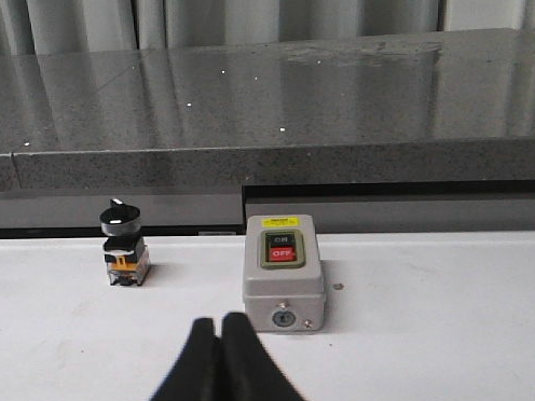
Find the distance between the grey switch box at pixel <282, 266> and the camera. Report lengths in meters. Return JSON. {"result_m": 0.384}
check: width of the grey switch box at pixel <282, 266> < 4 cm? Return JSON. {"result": false}
